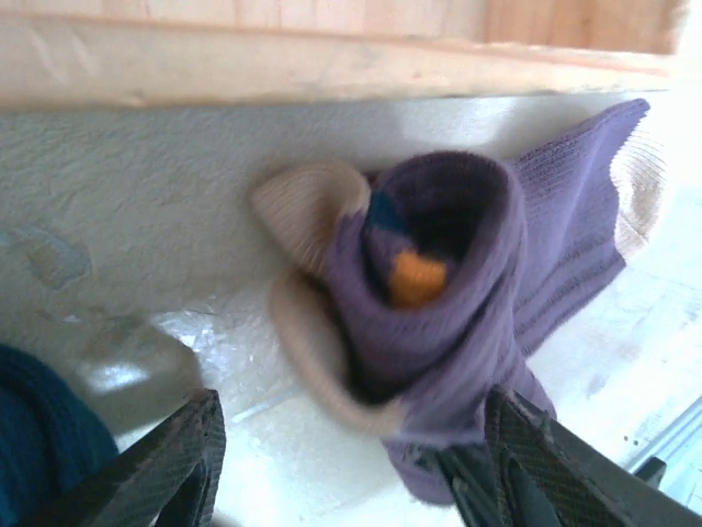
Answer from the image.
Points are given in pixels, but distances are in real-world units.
how far is it pixel <126, 336> to pixel <625, 312>
Answer: Approximately 25.2 cm
Checking: how far is pixel <295, 267> from my camera right now?
Answer: Approximately 10.5 cm
Would you say pixel <212, 344> is behind pixel <46, 469>, depth-wise, from the camera's view?
Answer: Yes
I'm trying to tell which is farther from the camera, pixel <625, 312> or pixel <516, 36>.
Answer: Pixel <625, 312>
How far is pixel <212, 344> from pixel <586, 53>?
Answer: Approximately 9.1 cm
Is it more than 20 cm from the camera to pixel <126, 336>?
Answer: No
What's the depth of pixel <586, 53> in this frame?
Answer: Approximately 6.4 cm
